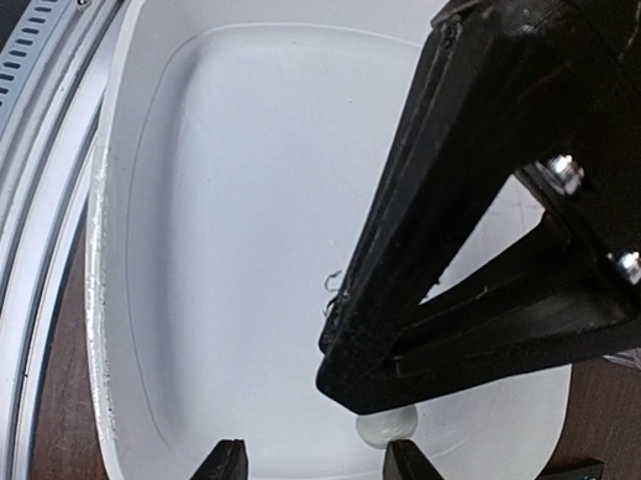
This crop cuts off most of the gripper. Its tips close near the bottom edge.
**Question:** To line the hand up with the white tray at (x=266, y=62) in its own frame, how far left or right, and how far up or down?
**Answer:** Left: 3.4 cm, up: 9.1 cm

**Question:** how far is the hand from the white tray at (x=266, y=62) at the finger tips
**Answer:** About 27.3 cm

